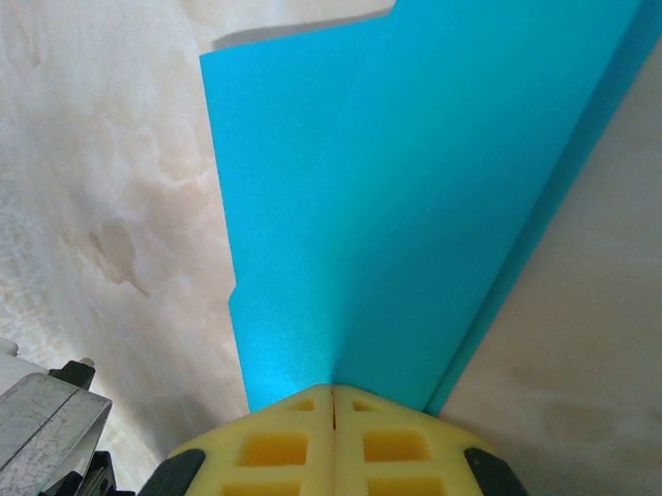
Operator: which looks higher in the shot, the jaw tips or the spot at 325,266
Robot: the spot at 325,266
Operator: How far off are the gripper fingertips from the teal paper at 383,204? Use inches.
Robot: ~2.0 inches
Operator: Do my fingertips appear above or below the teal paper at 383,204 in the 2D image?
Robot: below
